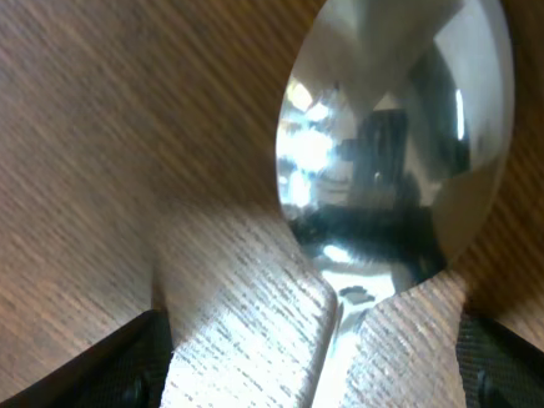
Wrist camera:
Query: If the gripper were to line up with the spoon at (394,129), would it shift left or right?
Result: right
